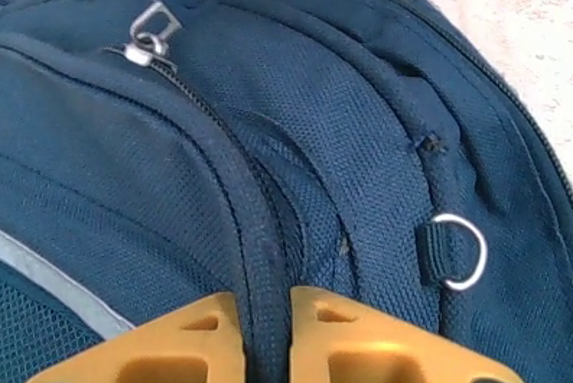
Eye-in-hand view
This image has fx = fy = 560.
Ignoring sideways offset, the bag at (381,127) is ahead of the fingertips along the gripper's pointing direction by 5 cm.
The bag at (381,127) is positioned to the gripper's right.
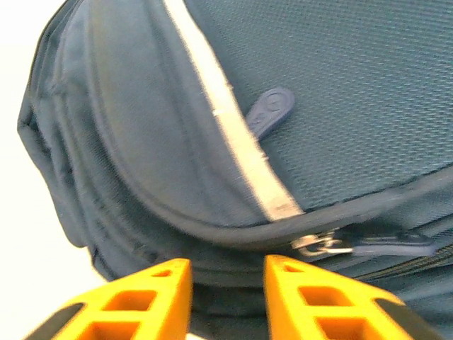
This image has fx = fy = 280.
Ignoring sideways offset, the bag at (142,142) is ahead of the fingertips along the gripper's pointing direction by 3 cm.
The bag at (142,142) is positioned to the gripper's left.
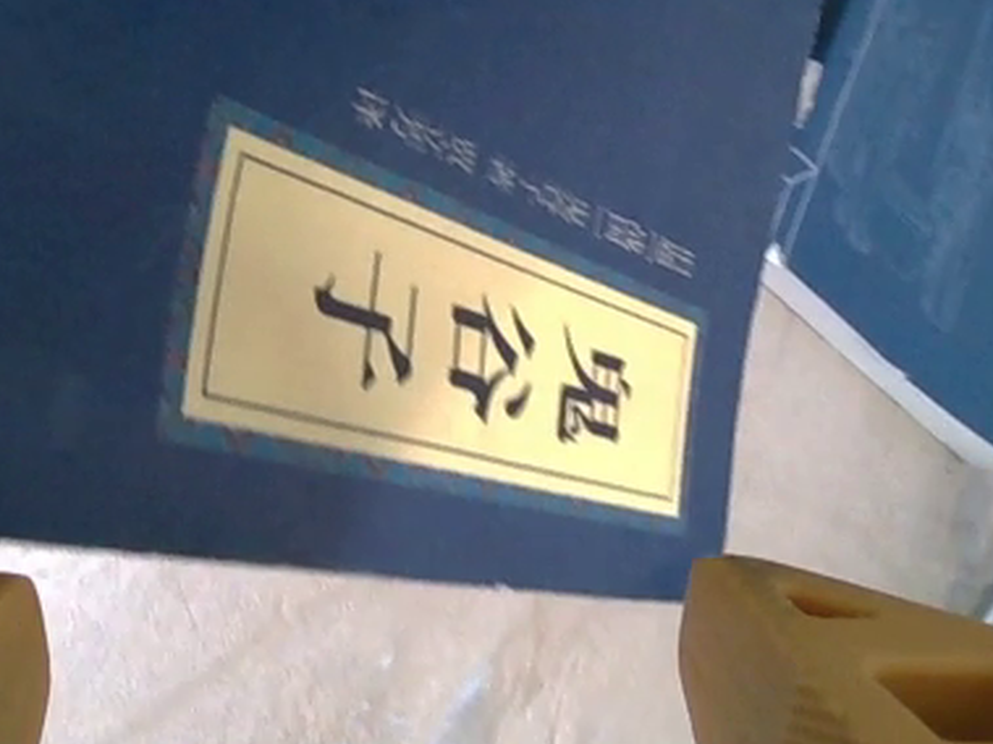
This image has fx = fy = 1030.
Ignoring sideways offset, the label at (436,347) is ahead of the fingertips along the gripper's pointing direction by 4 cm.
